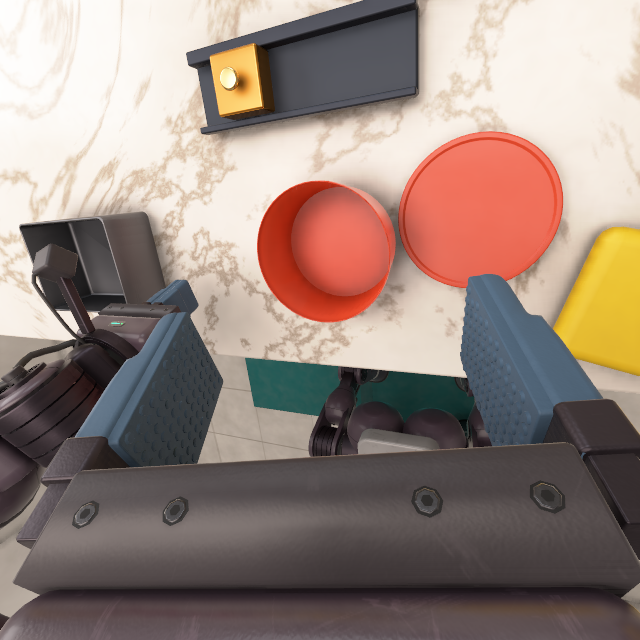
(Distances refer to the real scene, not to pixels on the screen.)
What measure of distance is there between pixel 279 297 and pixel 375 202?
144 mm

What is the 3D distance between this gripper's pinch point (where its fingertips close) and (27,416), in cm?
26.3

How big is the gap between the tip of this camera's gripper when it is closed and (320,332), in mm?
348

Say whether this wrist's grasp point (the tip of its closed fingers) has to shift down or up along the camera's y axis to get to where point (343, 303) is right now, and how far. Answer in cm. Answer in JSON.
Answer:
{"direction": "up", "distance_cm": 2.5}

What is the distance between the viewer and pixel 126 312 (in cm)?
36.8

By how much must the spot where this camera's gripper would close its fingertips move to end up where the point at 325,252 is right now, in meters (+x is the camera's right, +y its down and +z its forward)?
(0.003, -0.088, 0.302)

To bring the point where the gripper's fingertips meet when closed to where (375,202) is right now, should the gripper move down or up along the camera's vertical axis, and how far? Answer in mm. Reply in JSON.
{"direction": "up", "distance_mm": 127}

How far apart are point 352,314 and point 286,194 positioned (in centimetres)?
14.0

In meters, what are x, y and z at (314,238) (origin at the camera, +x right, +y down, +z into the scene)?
(-0.007, -0.099, 0.432)

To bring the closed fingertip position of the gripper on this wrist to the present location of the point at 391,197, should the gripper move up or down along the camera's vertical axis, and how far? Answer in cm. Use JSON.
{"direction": "up", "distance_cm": 13.8}

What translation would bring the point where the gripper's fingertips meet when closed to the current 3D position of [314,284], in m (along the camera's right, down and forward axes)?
(-0.010, -0.051, 0.323)

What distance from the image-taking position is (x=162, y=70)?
42.6cm

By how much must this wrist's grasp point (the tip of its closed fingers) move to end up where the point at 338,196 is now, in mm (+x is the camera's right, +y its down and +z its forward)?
(18, -145, 272)

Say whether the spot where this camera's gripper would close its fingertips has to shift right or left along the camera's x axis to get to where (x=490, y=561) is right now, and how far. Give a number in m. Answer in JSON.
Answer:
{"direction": "right", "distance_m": 0.020}

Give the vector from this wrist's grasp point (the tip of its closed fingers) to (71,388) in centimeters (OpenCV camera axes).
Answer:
(-20.1, 4.9, 15.2)

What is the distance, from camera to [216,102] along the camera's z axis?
1.321 feet

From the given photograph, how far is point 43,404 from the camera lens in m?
0.267

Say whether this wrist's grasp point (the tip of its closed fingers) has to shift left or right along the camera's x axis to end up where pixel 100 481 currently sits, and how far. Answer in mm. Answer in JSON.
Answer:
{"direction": "left", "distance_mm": 47}

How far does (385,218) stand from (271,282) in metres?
0.141

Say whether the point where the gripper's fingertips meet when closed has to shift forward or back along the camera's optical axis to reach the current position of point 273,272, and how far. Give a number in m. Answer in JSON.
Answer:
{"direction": "forward", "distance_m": 0.279}
